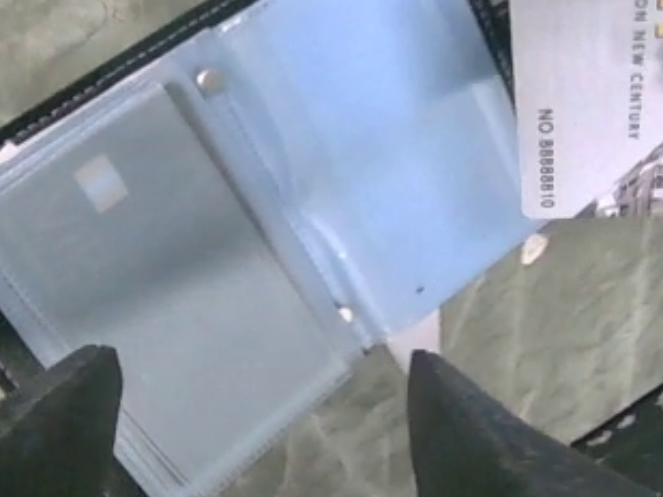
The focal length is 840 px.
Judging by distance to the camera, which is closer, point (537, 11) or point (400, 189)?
point (537, 11)

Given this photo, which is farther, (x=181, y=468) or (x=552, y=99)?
(x=181, y=468)

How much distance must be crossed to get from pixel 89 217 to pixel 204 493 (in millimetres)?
77

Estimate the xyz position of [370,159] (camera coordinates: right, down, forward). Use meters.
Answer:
(0.010, -0.023, 0.222)

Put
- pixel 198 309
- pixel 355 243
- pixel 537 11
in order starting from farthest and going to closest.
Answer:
pixel 355 243 → pixel 198 309 → pixel 537 11

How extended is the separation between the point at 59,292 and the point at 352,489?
0.358 feet

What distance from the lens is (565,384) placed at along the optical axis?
27.7 cm

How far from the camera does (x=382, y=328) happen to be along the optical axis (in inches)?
9.21

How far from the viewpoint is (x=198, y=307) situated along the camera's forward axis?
8.02 inches

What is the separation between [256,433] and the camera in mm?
217

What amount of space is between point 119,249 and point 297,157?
0.166 ft

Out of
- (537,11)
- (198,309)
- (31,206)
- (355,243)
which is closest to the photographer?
(537,11)

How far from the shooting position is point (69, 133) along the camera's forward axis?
18.3 centimetres

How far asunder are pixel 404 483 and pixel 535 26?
0.502ft

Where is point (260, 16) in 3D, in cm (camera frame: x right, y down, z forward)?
(-1.7, -5.5, 19.8)

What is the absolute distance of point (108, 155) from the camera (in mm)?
187

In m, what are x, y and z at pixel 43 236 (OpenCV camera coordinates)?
(-0.063, -0.003, 0.182)

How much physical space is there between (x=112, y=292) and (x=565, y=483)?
0.127 metres

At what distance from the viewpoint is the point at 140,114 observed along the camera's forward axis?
0.190 meters

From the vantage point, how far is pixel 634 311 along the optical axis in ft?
0.934

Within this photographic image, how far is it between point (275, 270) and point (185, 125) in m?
0.044

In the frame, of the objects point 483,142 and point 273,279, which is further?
point 483,142

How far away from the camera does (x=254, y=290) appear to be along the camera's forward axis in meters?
0.212
